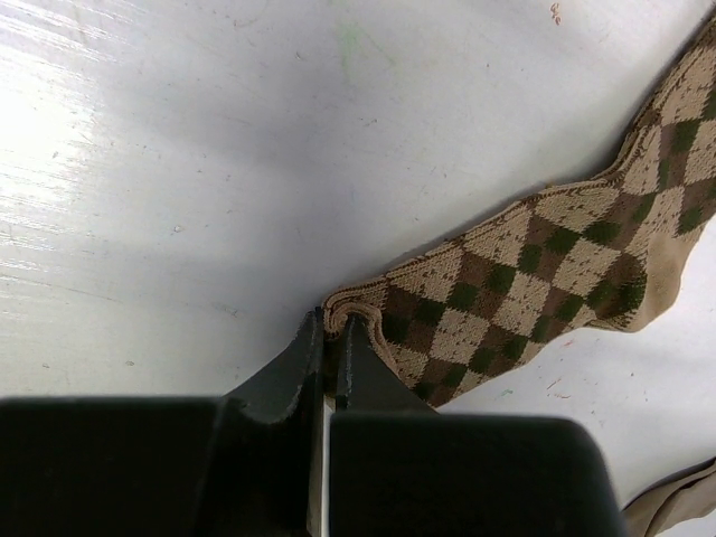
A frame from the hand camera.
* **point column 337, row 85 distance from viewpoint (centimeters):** 11.5
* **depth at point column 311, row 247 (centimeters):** 13.7
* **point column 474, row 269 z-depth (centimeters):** 15.5
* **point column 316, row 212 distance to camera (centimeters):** 13.2
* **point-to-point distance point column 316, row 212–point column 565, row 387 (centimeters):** 18.0
